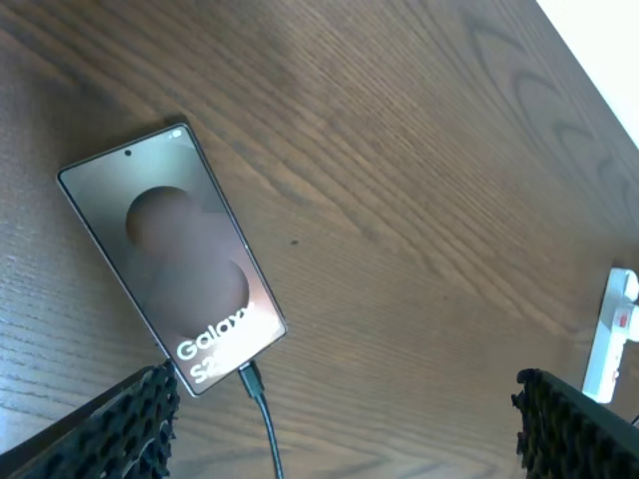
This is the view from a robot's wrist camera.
The photo places the surface at [470, 65] at a depth of 0.429 metres.
The photo places the surface at [538, 229] at a depth of 0.521 metres.
The surface at [242, 220] sits 0.309 metres from the camera.
The surface at [258, 184] lies at roughly 0.314 metres from the camera.
A string stretched from the surface at [258, 184] to the surface at [242, 220] would measure 0.028 metres.
The distance from the camera to the surface at [37, 418] comes out to 0.253 metres.
